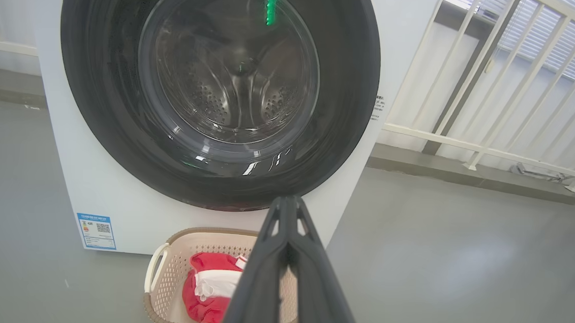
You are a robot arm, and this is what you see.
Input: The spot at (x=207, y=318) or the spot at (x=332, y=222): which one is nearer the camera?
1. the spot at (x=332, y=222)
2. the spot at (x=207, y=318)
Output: 2
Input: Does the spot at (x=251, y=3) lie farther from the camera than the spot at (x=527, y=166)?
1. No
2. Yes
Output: 1
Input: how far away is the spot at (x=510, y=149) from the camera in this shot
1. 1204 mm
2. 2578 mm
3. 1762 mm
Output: 3
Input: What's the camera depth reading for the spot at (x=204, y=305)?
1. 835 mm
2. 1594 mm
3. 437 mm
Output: 3
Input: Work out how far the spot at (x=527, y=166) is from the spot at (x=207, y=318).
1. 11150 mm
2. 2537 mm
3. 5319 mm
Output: 2
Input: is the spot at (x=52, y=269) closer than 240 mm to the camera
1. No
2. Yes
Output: 1
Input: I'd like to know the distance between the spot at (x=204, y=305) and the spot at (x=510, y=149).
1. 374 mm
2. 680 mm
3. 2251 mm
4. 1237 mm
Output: 3
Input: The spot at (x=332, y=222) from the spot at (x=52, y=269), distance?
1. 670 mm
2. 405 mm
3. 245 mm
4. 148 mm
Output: 1
